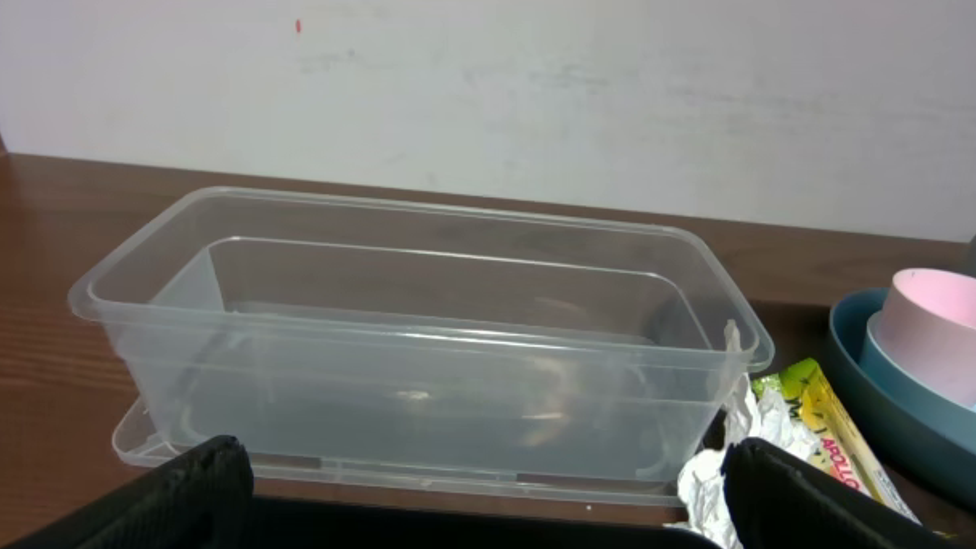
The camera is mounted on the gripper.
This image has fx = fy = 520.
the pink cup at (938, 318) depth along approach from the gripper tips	19 centimetres.
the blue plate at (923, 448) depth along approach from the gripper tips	15 centimetres.
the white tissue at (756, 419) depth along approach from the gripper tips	14 centimetres.
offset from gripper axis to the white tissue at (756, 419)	Right: 14 centimetres; down: 11 centimetres.
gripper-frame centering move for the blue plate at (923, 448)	Right: 25 centimetres; down: 14 centimetres.
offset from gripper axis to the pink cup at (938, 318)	Right: 26 centimetres; down: 8 centimetres.
